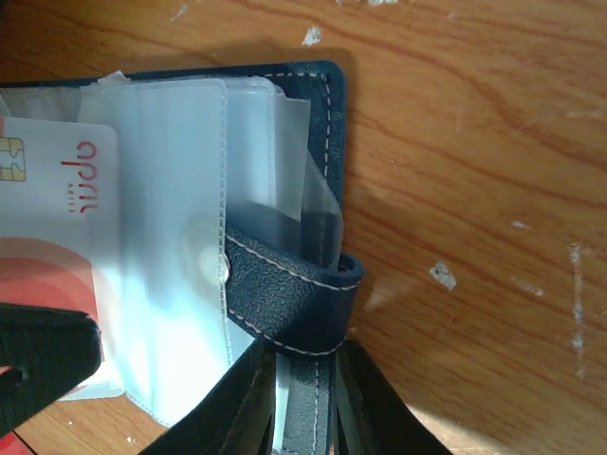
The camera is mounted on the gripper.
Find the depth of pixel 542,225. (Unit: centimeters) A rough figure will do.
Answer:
approx. 7 centimeters
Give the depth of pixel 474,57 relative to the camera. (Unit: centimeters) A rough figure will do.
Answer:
approx. 7 centimeters
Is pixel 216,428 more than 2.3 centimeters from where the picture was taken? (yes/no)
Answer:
yes
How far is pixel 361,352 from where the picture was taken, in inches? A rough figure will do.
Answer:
approx. 3 inches
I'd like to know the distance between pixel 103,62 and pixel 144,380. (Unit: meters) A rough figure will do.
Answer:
approx. 0.10 meters
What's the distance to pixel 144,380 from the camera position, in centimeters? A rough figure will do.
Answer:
approx. 12 centimeters
